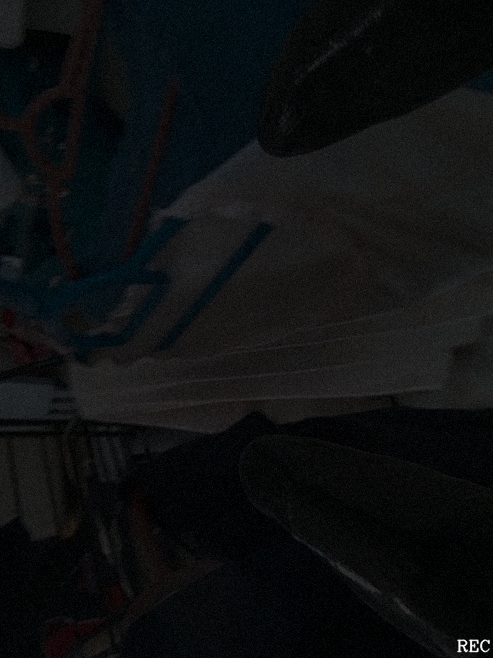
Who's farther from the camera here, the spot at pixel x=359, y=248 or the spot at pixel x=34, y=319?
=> spot at pixel x=359, y=248
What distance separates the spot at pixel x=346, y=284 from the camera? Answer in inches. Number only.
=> 14.6
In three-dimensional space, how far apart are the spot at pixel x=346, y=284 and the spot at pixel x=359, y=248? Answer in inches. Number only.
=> 1.6
